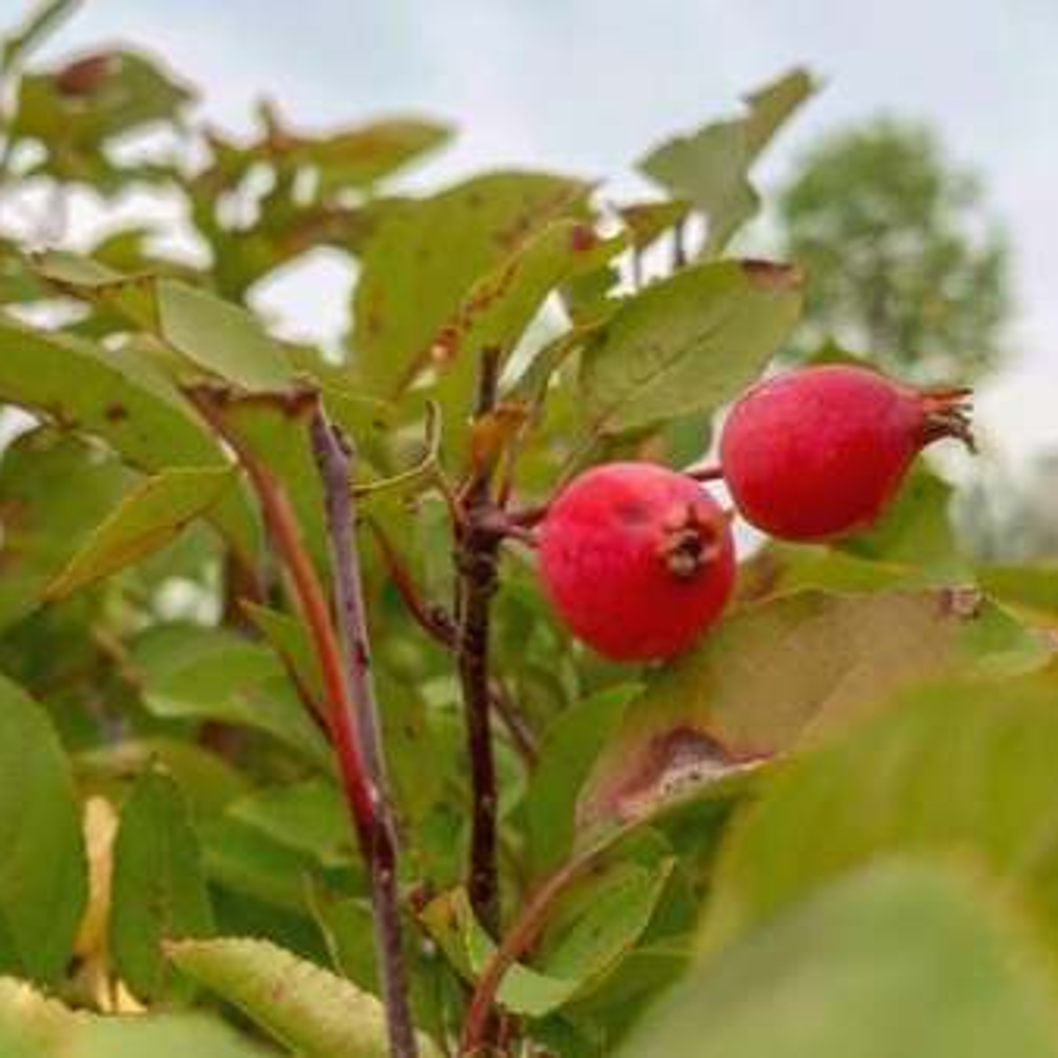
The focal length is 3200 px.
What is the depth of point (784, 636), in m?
0.280
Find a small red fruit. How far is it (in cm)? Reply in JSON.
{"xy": [831, 449], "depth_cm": 28.0}
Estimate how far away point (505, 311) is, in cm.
31.1
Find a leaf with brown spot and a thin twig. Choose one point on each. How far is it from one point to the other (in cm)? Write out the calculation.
Leaf with brown spot: at (774, 690), depth ~ 27.8 cm
Thin twig: at (480, 652), depth ~ 29.1 cm
Difference in the image plane ~ 2.6 cm
Depth difference = 29.1 - 27.8 = 1.3 cm
Total distance = sqrt(difference in the image plane**2 + depth difference**2) = sqrt(2.6**2 + 1.3**2) = 2.9 cm
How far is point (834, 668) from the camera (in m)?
0.275
